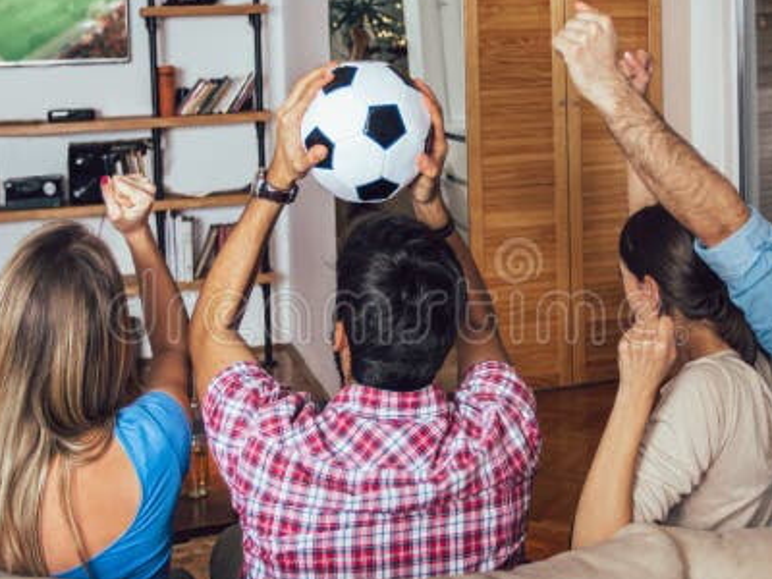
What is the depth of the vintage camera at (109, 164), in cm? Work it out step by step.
Endpoints: (66, 172), (147, 172)
True span ~ 34.3 cm
Span in pixels = 147 - 66 = 81 px
Focal length ~ 1300 px
Distance from the camera = focal length * true span / span in pixels = 1300 * 34.3 / 81 = 550.5 cm
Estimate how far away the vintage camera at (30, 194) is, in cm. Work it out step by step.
Endpoints: (3, 195), (66, 190)
True span ~ 26.4 cm
Span in pixels = sqrt((66 - 3)**2 + (195 - 190)**2) = 63 px
Distance from the camera = focal length * true span / span in pixels = 1300 * 26.4 / 63 = 544.8 cm
